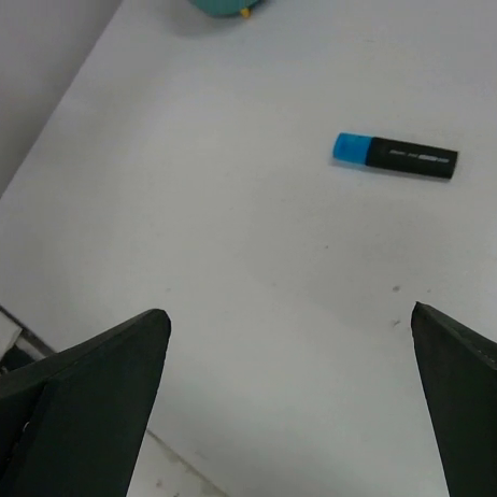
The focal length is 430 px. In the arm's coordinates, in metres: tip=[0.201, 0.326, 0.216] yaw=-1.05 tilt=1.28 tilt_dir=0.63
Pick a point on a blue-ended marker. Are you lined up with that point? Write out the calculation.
Blue-ended marker: at (370, 151)
Where the gripper would land if lowered vertically: (393, 376)
Offset right in the image ≈ 0.002 m
Offset up in the image ≈ 0.184 m
Image right, in the arm's axes = (cos(yaw), sin(yaw)) = (cos(-1.05), sin(-1.05)) = (0.498, -0.867)
Image up, in the arm's axes = (-sin(yaw), cos(yaw)) = (0.867, 0.498)
Move = offset right · image right + offset up · image up = 0.002 · (0.498, -0.867) + 0.184 · (0.867, 0.498) = (0.161, 0.090) m
New position = tip + move = (0.201, 0.326) + (0.161, 0.090) = (0.362, 0.416) m
Length of the move = √(0.161² + 0.090²) = 0.184 m
Lined up (within 0.02 m)? 0.184 ≥ 0.02, so no
